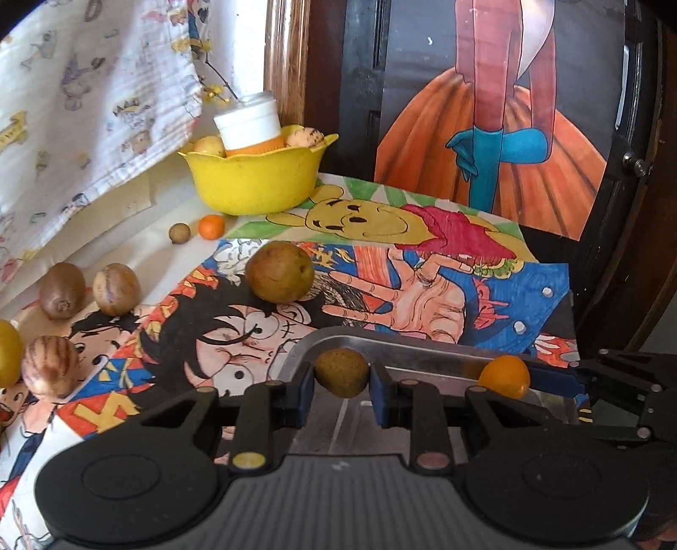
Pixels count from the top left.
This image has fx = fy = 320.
Tell me the distance between the camera and the cartoon drawings at <423, 296>. -> 0.269 m
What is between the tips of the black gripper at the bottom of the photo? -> A small, round brown object is between the gripper's tips.
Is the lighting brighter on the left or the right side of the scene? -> The left side
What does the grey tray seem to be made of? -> Shiny metal
Work out how far the striped tan fruit at <116, 289> is from the camera's viewpoint. -> 0.224 m
